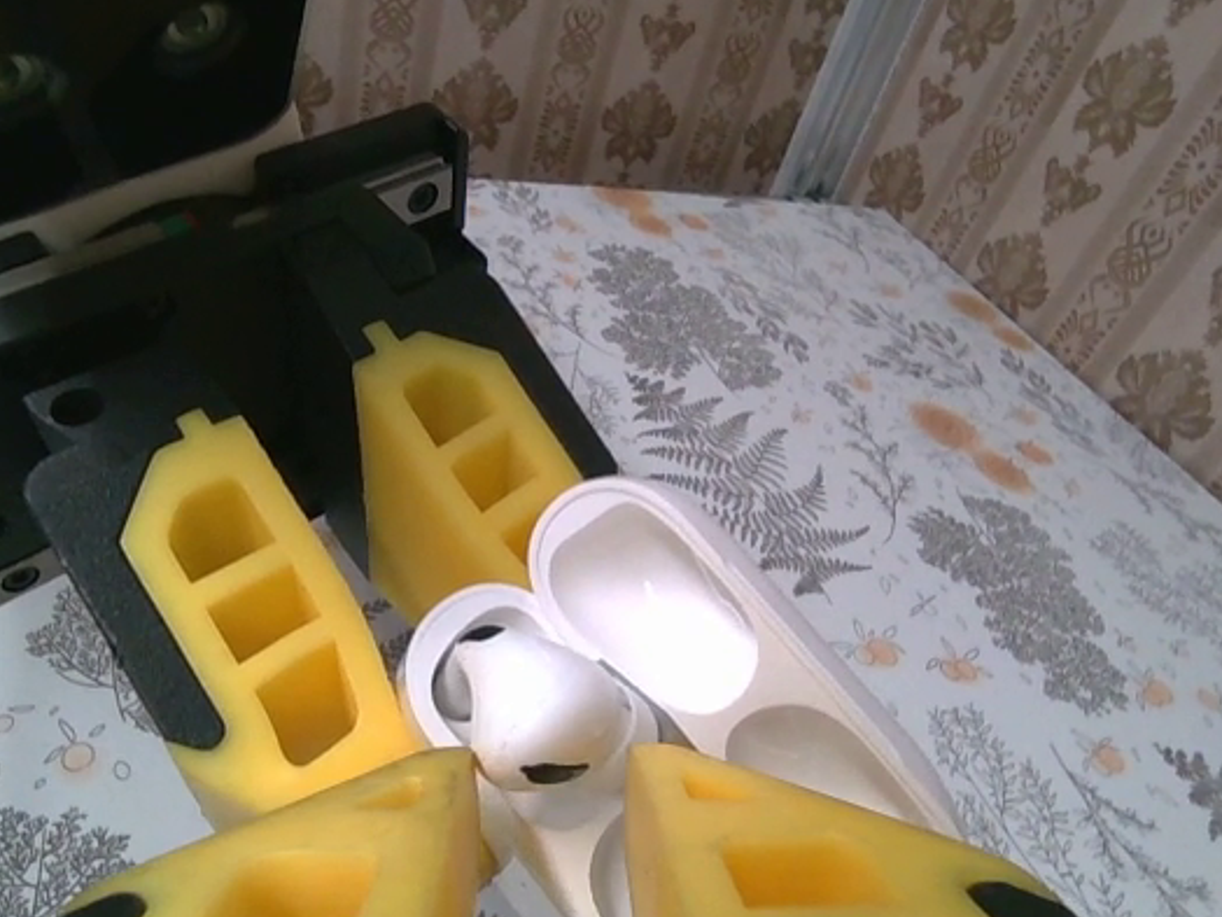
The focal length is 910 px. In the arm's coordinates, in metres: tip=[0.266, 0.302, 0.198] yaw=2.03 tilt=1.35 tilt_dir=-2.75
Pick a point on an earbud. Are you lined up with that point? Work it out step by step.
Earbud: at (525, 712)
Going straight down, the gripper lands at: (548, 803)
Offset right in the image ≈ -0.004 m
Offset up in the image ≈ 0.004 m
Image right, in the arm's axes = (cos(yaw), sin(yaw)) = (cos(2.03), sin(2.03)) = (-0.443, 0.896)
Image up, in the arm's axes = (-sin(yaw), cos(yaw)) = (-0.896, -0.443)
Move = offset right · image right + offset up · image up = -0.004 · (-0.443, 0.896) + 0.004 · (-0.896, -0.443) = (-0.002, -0.005) m
Target = tip + move = (0.266, 0.302) + (-0.002, -0.005) = (0.264, 0.297) m
Length of the move = √((-0.002)² + (-0.005)²) = 0.005 m
Lined up (within 0.02 m)? 0.005 < 0.02, so yes
